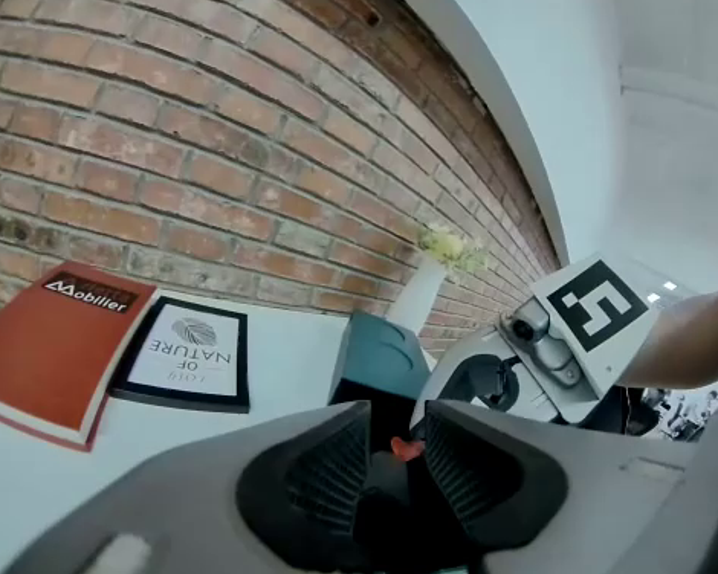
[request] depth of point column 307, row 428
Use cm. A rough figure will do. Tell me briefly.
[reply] 8 centimetres.
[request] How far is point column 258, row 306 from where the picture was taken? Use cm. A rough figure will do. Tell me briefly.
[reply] Roughly 48 centimetres from the viewpoint.
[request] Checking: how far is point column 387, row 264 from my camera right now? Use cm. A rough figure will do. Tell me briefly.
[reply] The camera is 61 centimetres from point column 387, row 264.
